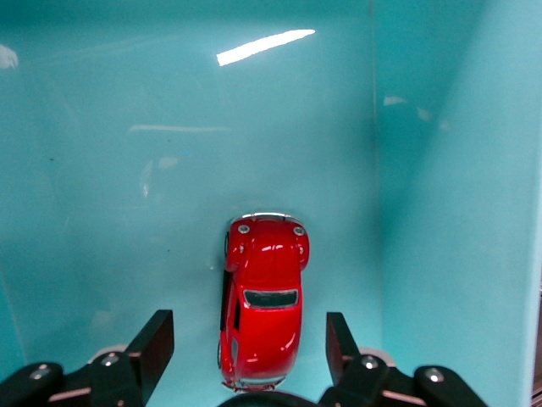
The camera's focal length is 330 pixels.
fingertip aim correction toward the red beetle toy ... right 7 mm, up 40 mm
the red beetle toy camera depth ... 163 mm
